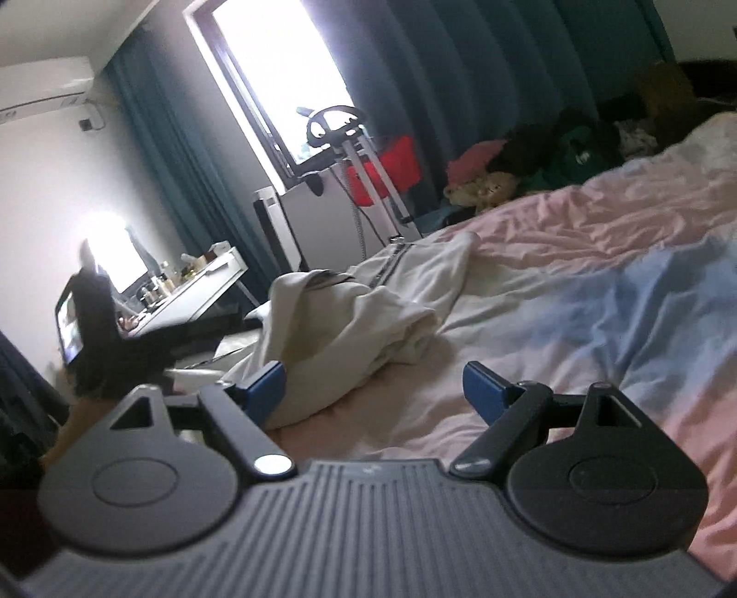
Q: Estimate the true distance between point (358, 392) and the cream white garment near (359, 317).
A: approx. 9.6 cm
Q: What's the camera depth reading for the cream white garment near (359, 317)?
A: approx. 43.1 cm
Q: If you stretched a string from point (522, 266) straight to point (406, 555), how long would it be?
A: approx. 50.0 cm
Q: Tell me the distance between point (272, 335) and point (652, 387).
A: approx. 42.6 cm
